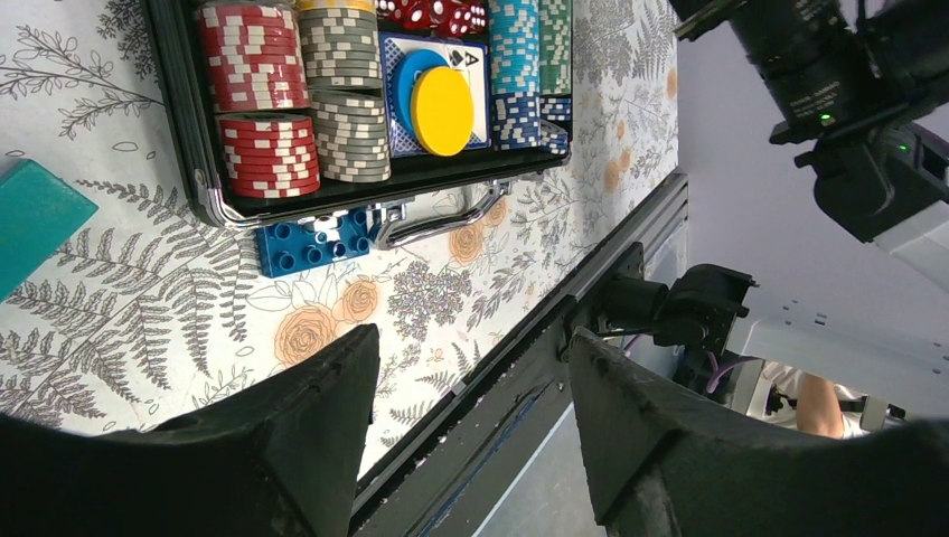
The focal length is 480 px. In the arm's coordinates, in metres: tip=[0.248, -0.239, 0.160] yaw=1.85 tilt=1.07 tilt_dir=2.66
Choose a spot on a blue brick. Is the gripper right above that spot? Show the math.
Blue brick: at (294, 248)
Going straight down, the gripper lands at: (241, 276)
Gap right in the picture ≈ 0.024 m
Gap up in the picture ≈ 0.013 m
Picture right, in the arm's axes = (cos(yaw), sin(yaw)) = (cos(1.85), sin(1.85)) = (-0.276, 0.961)
Picture up, in the arm's axes = (-sin(yaw), cos(yaw)) = (-0.961, -0.276)
Move = gap right × picture right + gap up × picture up = 0.024 × (-0.276, 0.961) + 0.013 × (-0.961, -0.276) = (-0.019, 0.019) m
New position = tip + move = (0.248, -0.239) + (-0.019, 0.019) = (0.229, -0.220) m
Distance to move = √((-0.019)² + 0.019²) = 0.027 m
Lined up (within 0.02 m)? 0.027 ≥ 0.02, so no
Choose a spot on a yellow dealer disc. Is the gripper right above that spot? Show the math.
Yellow dealer disc: at (443, 105)
Going straight down, the gripper lands at: (241, 276)
Gap right in the picture ≈ 0.104 m
Gap up in the picture ≈ 0.091 m
Picture right, in the arm's axes = (cos(yaw), sin(yaw)) = (cos(1.85), sin(1.85)) = (-0.276, 0.961)
Picture up, in the arm's axes = (-sin(yaw), cos(yaw)) = (-0.961, -0.276)
Move = gap right × picture right + gap up × picture up = 0.104 × (-0.276, 0.961) + 0.091 × (-0.961, -0.276) = (-0.116, 0.075) m
New position = tip + move = (0.248, -0.239) + (-0.116, 0.075) = (0.132, -0.164) m
Distance to move = √((-0.116)² + 0.075²) = 0.138 m
Lined up (within 0.02 m)? 0.138 ≥ 0.02, so no
